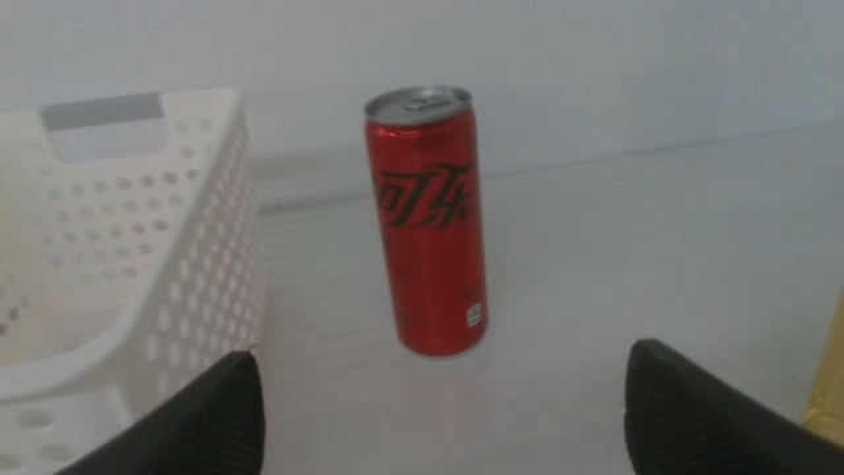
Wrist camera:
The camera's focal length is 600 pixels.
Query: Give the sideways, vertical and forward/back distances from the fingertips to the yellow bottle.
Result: Right by 0.178 m, down by 0.102 m, forward by 0.121 m.
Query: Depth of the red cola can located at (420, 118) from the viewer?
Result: Around 0.273 m.
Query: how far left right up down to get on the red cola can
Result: Left by 0.005 m, up by 0.021 m.
